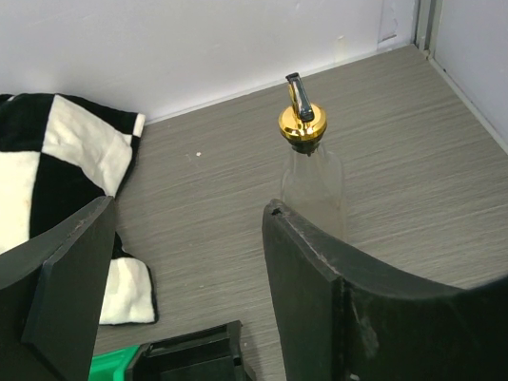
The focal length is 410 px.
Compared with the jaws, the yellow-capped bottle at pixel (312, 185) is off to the right.
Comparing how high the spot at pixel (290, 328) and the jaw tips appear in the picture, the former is lower.
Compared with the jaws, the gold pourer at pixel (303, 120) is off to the right.
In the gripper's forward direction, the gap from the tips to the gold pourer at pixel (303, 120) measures 5 inches.
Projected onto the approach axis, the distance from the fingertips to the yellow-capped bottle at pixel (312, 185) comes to 5 inches.
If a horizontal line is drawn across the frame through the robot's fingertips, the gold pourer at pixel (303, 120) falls above it.
